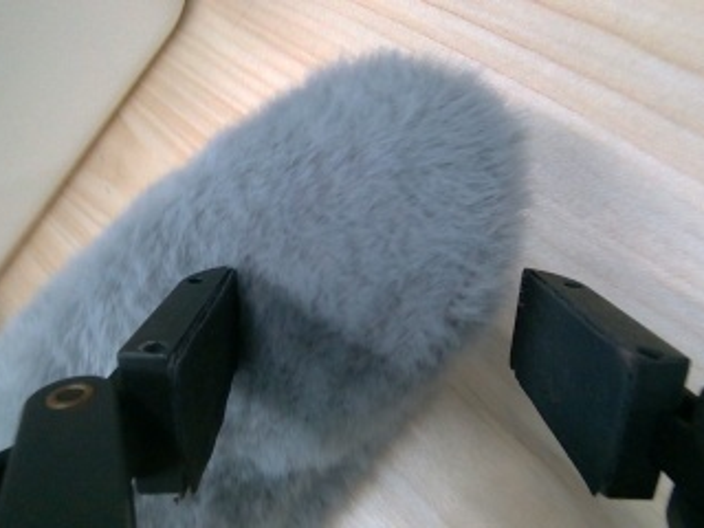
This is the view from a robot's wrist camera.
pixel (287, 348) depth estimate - 9.9 cm
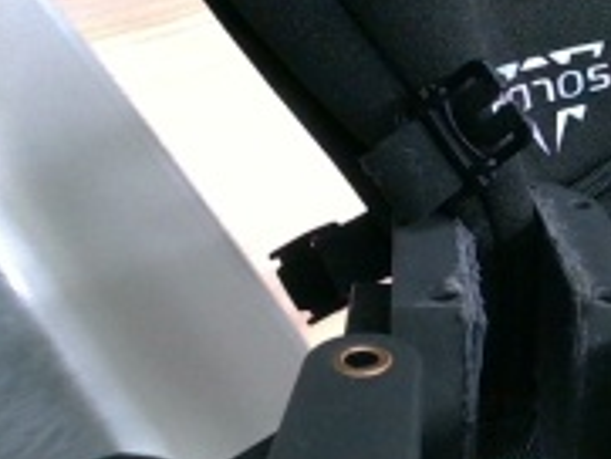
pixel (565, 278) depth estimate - 7.9 cm
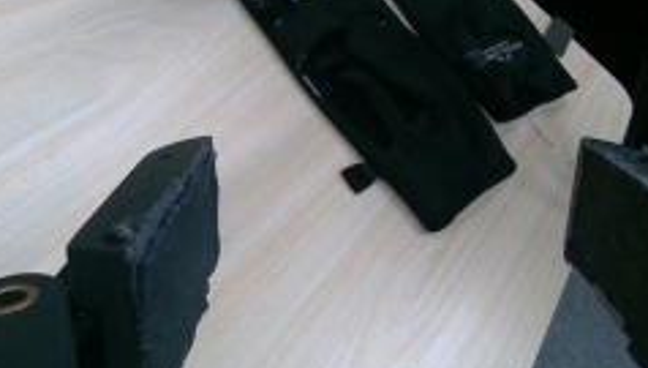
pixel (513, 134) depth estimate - 36.5 cm
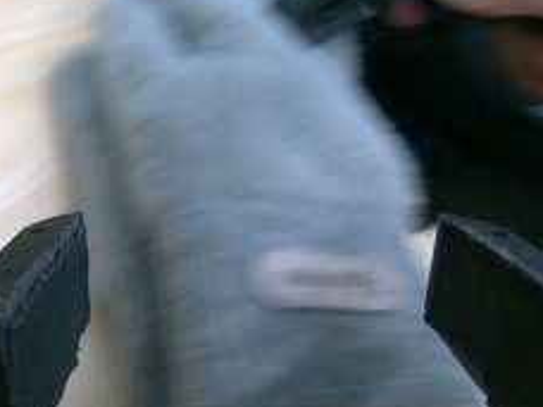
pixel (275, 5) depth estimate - 20.4 cm
